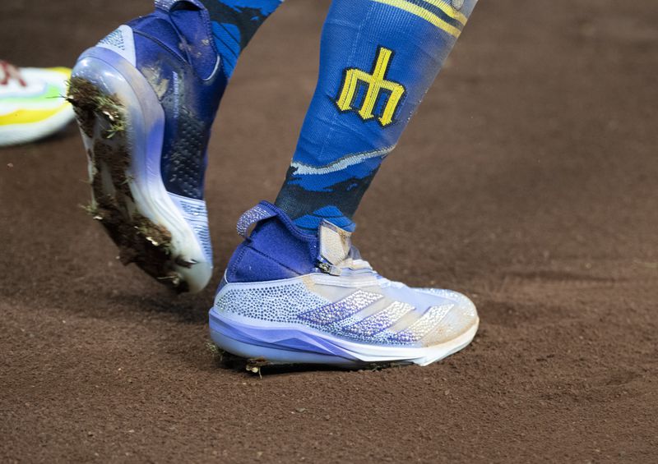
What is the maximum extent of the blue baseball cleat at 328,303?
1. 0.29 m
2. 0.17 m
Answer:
1
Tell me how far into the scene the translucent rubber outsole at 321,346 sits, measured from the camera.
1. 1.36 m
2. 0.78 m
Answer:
1
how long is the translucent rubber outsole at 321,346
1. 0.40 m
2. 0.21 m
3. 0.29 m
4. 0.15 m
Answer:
3
